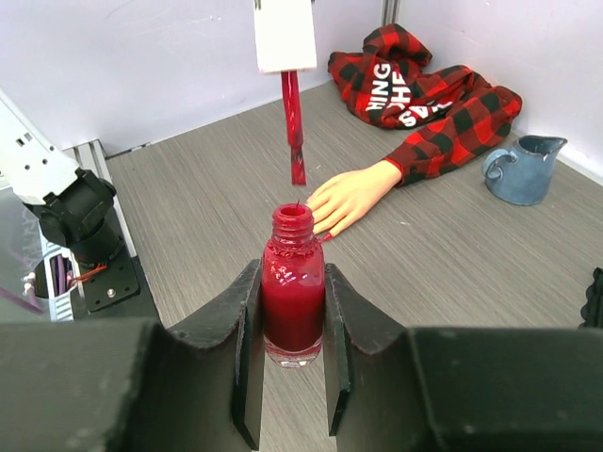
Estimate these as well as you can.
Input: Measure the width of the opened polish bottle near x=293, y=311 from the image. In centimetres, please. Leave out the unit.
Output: 2
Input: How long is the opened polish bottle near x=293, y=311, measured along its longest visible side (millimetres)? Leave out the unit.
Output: 53
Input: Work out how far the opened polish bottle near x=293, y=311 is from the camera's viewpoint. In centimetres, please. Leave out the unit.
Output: 11
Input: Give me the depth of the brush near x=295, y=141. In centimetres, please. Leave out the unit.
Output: 11
